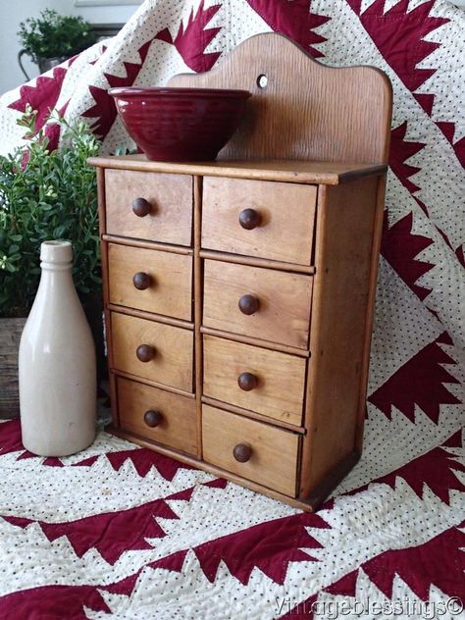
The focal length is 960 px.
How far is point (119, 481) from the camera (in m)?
0.96
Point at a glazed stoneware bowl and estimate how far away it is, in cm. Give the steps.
Pixel: (180, 120)
Endpoints: (121, 117), (238, 122)
Size in the image = √((238 - 121)² + (122 - 117)²) = 117 px
True size ≈ 11.1 cm
Depth = focal length · true size / size in the image = 960 · 11.1 / 117 = 91.1 cm
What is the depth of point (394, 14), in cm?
102.2
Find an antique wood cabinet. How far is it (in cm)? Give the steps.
Pixel: (252, 282)
Endpoints: (221, 474), (287, 42)
Size in the image = √((287 - 221)² + (474 - 42)²) = 437 px
True size ≈ 42.2 cm
Depth = focal length · true size / size in the image = 960 · 42.2 / 437 = 92.7 cm
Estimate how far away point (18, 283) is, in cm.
104.9
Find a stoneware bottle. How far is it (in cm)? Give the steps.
Pixel: (56, 363)
Endpoints: (56, 241), (58, 455)
Size in the image = √((58 - 56)² + (455 - 241)²) = 214 px
True size ≈ 21.6 cm
Depth = focal length · true size / size in the image = 960 · 21.6 / 214 = 96.9 cm
